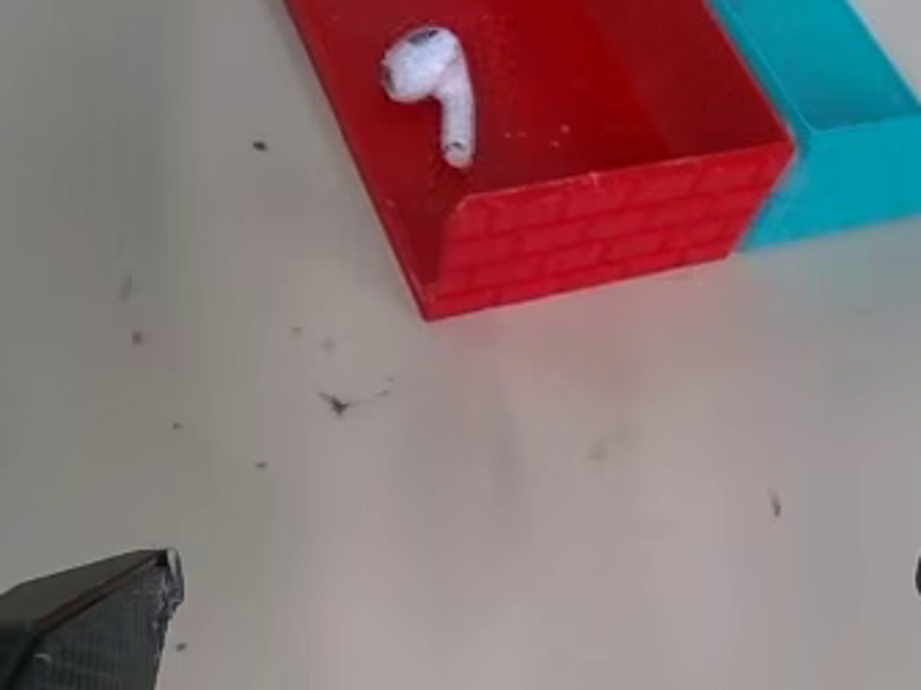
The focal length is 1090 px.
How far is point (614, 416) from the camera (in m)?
0.25
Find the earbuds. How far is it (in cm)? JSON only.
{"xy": [427, 81], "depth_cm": 26.1}
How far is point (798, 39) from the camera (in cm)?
30.8
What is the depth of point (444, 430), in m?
0.24
